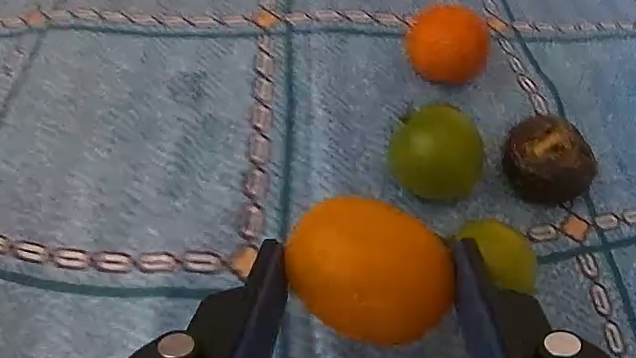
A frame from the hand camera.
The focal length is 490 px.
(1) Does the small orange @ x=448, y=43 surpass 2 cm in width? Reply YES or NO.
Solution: YES
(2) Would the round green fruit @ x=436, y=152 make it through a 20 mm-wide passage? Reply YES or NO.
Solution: NO
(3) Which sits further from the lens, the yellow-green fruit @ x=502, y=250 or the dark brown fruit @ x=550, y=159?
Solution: The dark brown fruit, by depth.
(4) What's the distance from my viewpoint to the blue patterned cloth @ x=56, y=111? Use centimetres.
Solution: Close to 17.9 cm.
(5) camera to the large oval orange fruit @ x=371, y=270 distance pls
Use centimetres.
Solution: 10.9 cm from the camera.
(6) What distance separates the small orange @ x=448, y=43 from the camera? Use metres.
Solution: Around 0.210 m.
